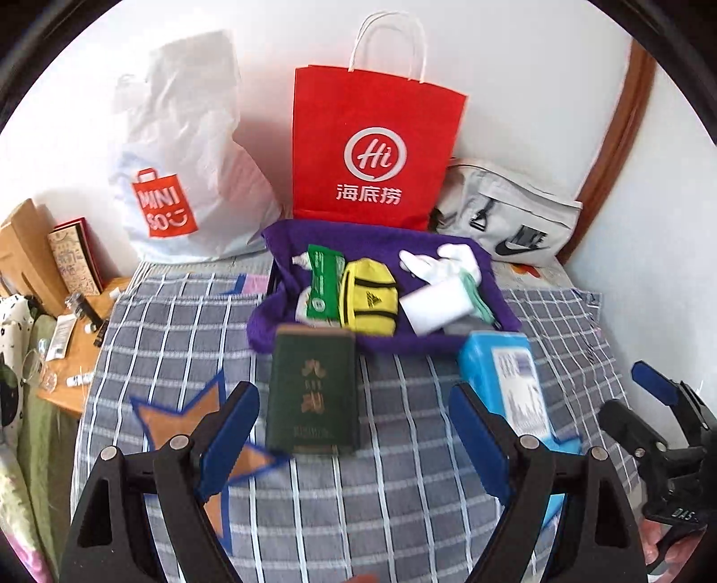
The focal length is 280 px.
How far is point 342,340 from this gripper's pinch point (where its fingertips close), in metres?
0.14

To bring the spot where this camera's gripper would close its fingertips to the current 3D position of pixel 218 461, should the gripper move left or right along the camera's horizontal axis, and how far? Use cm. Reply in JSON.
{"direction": "left", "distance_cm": 4.3}

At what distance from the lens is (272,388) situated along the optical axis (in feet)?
0.75

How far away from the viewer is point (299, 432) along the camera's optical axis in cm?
20.6

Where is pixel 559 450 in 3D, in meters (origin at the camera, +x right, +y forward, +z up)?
(0.282, 0.265, -0.190)

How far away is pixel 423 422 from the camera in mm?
286

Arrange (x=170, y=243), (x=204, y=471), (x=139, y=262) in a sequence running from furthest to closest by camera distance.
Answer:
(x=139, y=262), (x=170, y=243), (x=204, y=471)

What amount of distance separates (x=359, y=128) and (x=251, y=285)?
260mm

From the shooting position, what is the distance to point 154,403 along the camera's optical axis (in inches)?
9.51

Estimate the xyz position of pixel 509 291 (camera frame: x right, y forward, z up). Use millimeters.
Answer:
(278, 439, 36)

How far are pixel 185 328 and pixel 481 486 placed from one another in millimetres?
407

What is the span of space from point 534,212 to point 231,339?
54.4 centimetres

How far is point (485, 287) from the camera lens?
40.2cm

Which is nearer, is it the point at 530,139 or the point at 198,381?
the point at 198,381

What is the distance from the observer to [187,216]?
281 millimetres

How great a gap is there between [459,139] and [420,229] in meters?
0.21

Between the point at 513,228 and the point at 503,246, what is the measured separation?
4.2 cm

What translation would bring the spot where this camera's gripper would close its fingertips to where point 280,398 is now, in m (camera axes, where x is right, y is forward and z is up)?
(-0.063, 0.092, -0.039)

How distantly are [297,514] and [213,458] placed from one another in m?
0.20

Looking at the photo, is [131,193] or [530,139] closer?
[131,193]

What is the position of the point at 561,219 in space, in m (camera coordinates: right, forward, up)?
(0.431, 0.430, 0.191)

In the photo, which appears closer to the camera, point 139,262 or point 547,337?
point 547,337

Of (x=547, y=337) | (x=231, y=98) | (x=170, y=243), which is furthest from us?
(x=547, y=337)

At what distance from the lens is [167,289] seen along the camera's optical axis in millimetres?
334

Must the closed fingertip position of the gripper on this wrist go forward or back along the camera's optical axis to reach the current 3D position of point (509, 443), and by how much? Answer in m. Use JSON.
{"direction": "back", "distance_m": 0.060}

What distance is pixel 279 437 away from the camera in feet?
0.66

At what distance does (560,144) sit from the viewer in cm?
41.0
